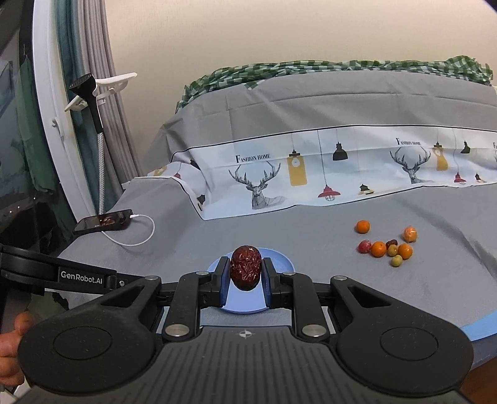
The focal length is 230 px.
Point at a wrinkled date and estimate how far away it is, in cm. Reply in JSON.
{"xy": [245, 267], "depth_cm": 12.9}
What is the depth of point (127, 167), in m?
1.100
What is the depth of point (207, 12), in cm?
78.8
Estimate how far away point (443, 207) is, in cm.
52.8
